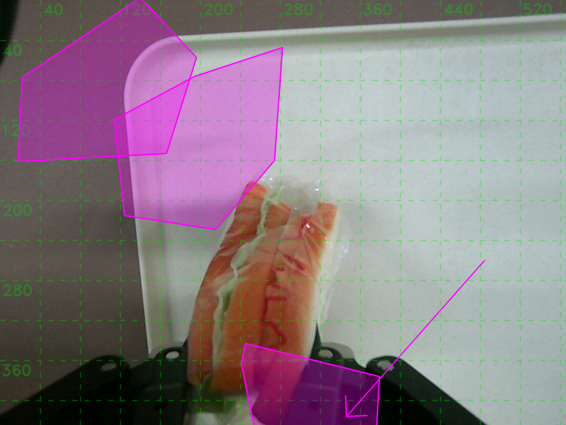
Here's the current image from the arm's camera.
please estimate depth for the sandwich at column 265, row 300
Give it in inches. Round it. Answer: approximately 5 in
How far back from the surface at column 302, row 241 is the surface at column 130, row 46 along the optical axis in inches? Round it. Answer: approximately 2 in
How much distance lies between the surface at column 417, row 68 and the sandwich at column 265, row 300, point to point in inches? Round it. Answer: approximately 6 in
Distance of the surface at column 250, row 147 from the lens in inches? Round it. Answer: approximately 8 in
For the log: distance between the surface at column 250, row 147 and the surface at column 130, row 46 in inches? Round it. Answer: approximately 4 in
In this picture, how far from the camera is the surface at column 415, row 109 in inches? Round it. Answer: approximately 8 in
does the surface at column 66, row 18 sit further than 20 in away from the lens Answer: no
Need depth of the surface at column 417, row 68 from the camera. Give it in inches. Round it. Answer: approximately 8 in
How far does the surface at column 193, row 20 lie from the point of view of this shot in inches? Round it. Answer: approximately 8 in
